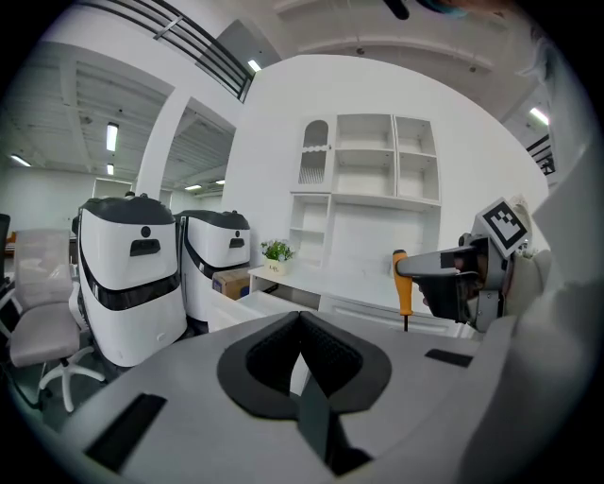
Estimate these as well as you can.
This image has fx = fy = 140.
[INFO] the surface at (373, 222) observed depth: 100 cm
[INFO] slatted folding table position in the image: slatted folding table not found
[INFO] the surface at (294, 230) distance from lens: 103 cm
[INFO] the screwdriver at (401, 283) distance from lens: 16 cm
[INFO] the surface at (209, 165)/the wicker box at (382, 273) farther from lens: not in view
[INFO] drawer position in the image: (238, 309)
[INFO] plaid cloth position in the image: not in this picture
